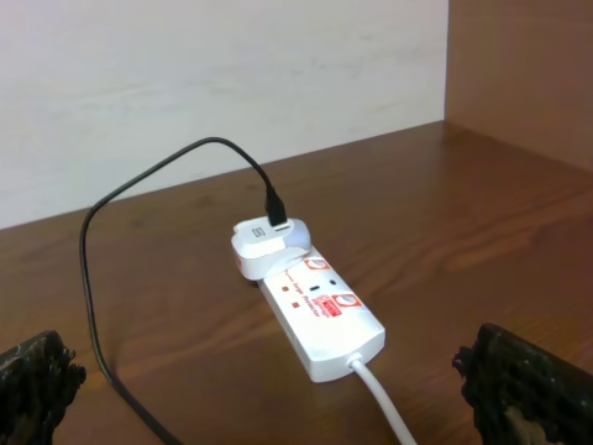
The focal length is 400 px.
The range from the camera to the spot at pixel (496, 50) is 615 millimetres.
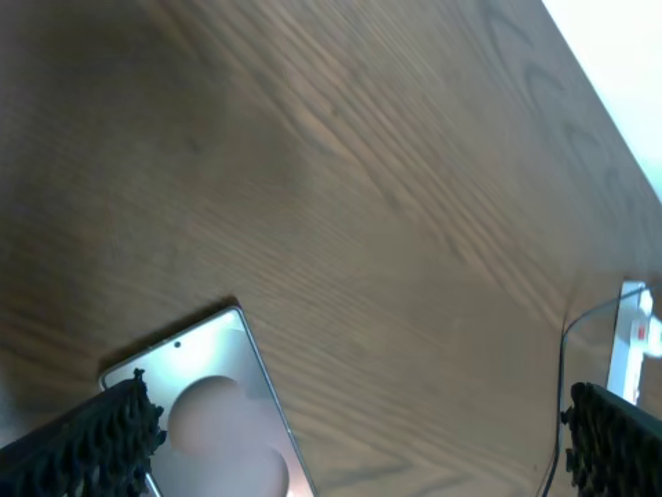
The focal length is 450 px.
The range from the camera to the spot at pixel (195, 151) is 263 millimetres.
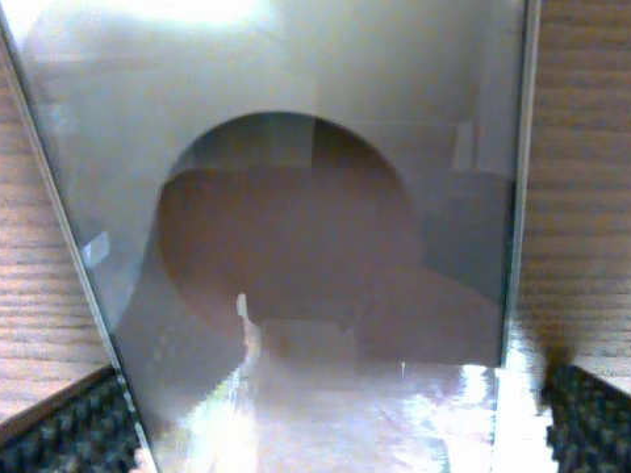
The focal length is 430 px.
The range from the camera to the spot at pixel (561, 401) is 89 millimetres.
